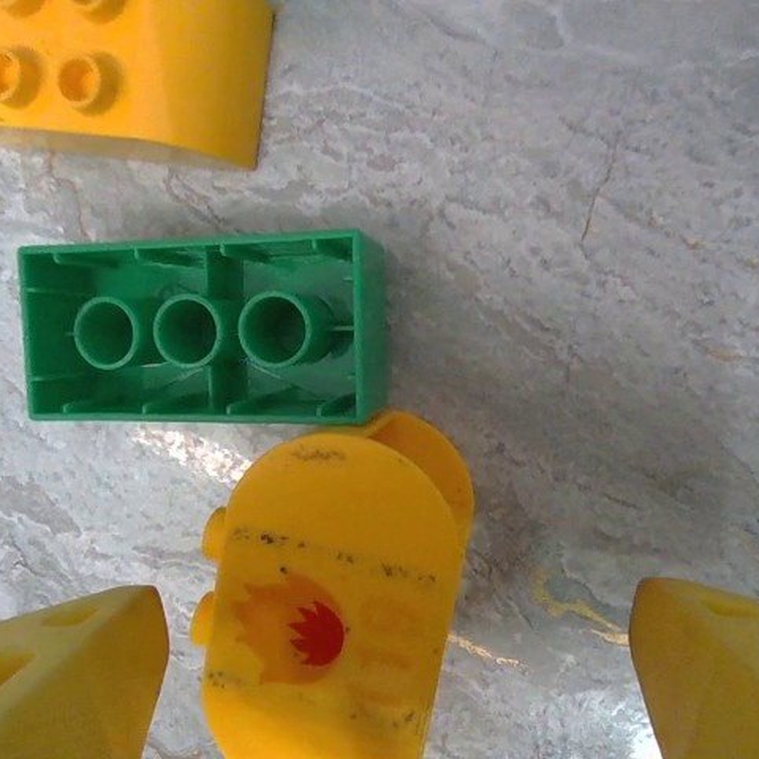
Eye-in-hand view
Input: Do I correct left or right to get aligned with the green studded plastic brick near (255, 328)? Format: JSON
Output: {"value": "left"}
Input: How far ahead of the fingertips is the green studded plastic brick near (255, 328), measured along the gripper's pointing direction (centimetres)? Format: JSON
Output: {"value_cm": 3}
